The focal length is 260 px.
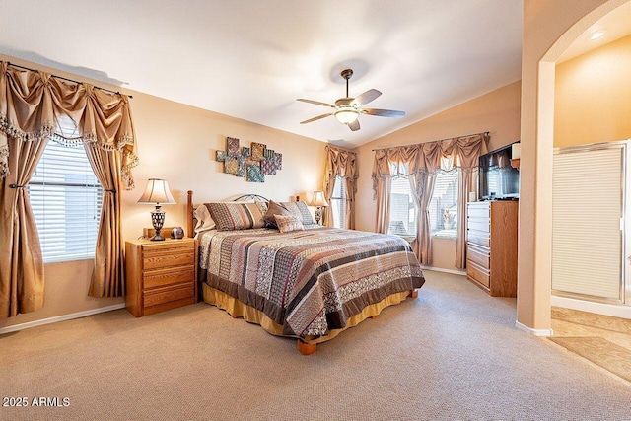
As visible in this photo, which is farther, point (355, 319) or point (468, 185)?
point (468, 185)

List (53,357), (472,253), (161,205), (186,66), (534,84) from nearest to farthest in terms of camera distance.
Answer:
(53,357) → (534,84) → (186,66) → (161,205) → (472,253)

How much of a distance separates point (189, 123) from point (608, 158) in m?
5.01

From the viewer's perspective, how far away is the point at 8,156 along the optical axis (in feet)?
7.60

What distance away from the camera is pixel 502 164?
3.63 meters

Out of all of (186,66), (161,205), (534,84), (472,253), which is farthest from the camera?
(472,253)

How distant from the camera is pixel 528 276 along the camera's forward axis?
2.41m

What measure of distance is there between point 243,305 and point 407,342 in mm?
1629

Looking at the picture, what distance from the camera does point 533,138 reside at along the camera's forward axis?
2357 millimetres

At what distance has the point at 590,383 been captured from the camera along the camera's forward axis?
172 cm

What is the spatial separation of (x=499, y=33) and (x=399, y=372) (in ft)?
11.5

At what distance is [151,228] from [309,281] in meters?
2.35

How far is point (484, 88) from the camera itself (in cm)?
409

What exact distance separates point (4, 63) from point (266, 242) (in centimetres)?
277

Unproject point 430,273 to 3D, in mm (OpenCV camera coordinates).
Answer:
(2019, 1109, 4582)

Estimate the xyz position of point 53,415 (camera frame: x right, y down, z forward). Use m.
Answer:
(-1.46, 1.14, 1.46)

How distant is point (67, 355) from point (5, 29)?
2.67 m

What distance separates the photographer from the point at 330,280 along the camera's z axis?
2152 millimetres

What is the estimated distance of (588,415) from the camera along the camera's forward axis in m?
1.45

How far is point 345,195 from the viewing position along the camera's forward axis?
233 inches

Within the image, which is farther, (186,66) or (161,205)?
(161,205)

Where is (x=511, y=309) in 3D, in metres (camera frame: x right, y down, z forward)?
(2.23, 1.13, 2.98)

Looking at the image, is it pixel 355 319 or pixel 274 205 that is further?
pixel 274 205
